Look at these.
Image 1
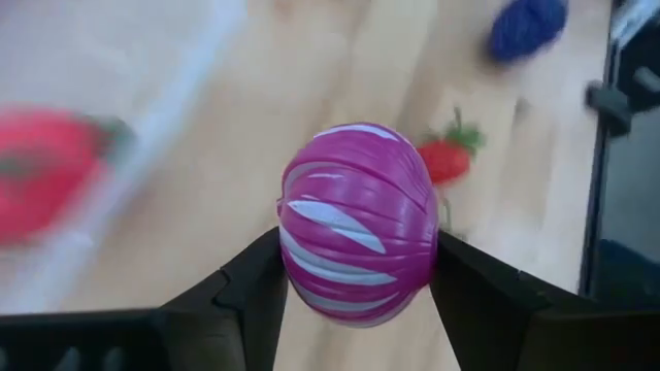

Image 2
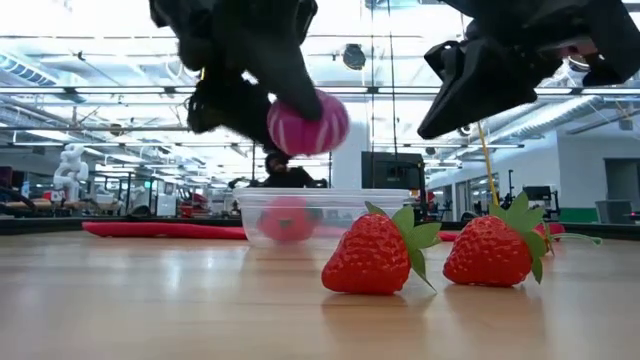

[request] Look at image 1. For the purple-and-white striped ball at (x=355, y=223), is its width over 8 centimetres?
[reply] no
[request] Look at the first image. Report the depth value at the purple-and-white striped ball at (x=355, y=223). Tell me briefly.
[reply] The range from the camera to the purple-and-white striped ball at (x=355, y=223) is 7.5 centimetres.
